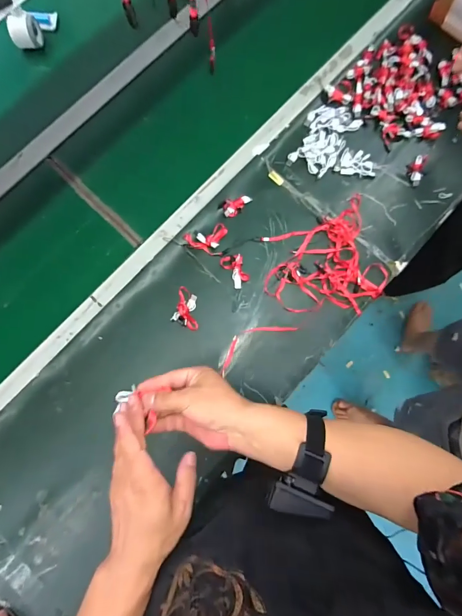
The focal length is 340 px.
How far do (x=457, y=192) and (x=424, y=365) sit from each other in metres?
0.839

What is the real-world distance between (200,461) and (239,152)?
26.22 inches

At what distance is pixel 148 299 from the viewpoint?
0.710 m

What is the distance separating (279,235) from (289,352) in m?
0.257

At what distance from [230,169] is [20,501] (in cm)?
80.3

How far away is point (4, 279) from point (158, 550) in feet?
2.142

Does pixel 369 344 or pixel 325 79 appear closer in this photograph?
pixel 325 79

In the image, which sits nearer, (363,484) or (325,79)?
(363,484)

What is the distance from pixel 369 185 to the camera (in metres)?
0.763

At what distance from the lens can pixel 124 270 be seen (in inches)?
28.31

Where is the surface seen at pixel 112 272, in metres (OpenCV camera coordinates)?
(-0.253, -0.075, 0.727)

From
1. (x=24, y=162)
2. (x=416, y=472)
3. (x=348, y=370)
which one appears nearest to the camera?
(x=416, y=472)

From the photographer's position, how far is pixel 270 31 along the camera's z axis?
3.377ft

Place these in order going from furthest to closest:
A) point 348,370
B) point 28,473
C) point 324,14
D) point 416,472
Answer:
point 348,370 → point 324,14 → point 28,473 → point 416,472

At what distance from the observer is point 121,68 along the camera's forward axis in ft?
2.580

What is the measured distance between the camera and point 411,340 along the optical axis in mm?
1451

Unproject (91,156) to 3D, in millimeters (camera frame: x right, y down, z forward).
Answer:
(-337, -366, 823)

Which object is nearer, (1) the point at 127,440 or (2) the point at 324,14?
(1) the point at 127,440

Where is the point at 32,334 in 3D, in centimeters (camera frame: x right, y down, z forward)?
(-42.8, 5.6, 73.4)

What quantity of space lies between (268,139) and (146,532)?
2.505ft

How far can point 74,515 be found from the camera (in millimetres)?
666

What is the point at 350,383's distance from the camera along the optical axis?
4.742 feet

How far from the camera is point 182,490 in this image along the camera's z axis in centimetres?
37.6
